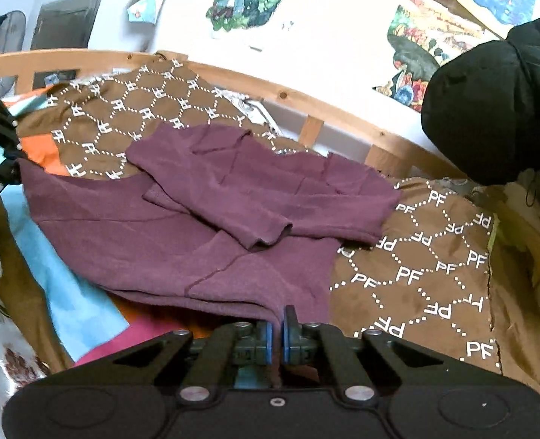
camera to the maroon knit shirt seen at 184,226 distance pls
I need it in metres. That's 0.326 meters.
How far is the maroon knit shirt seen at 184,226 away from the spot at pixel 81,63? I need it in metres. Best guess: 0.617 meters.
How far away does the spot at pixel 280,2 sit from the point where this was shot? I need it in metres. About 0.674 meters.
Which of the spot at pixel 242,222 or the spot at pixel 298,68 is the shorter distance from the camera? the spot at pixel 242,222
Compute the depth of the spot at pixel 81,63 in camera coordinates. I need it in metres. Roughly 0.532 meters from the viewpoint.
